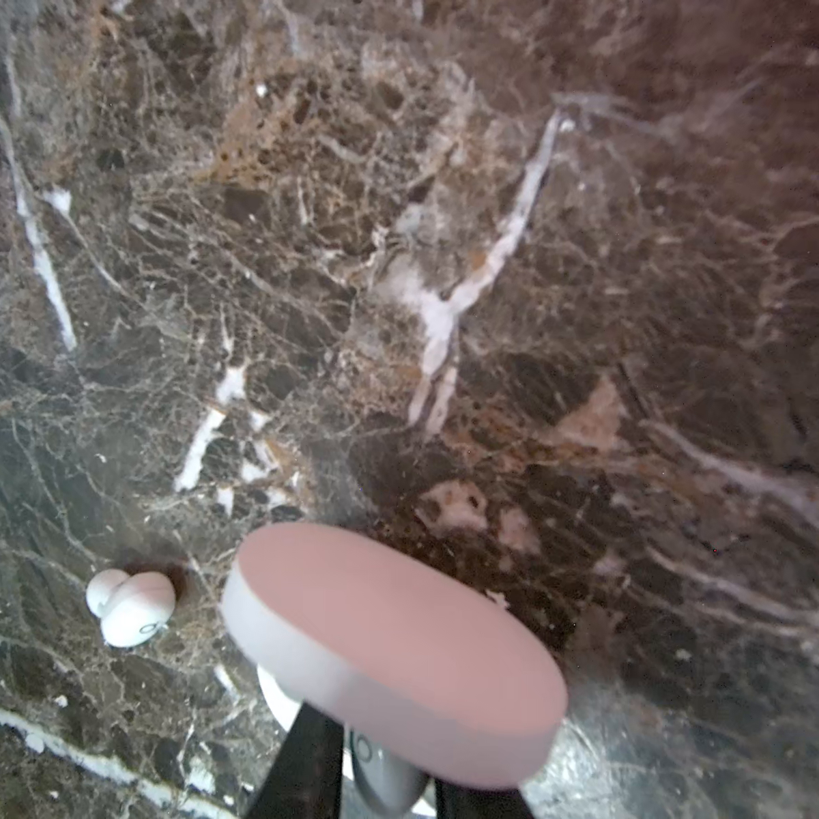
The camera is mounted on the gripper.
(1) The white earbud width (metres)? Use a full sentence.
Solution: Side to side, the width of the white earbud is about 0.018 metres.
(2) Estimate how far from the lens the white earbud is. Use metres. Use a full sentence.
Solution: The estimated depth of the white earbud from the camera is 0.123 metres.
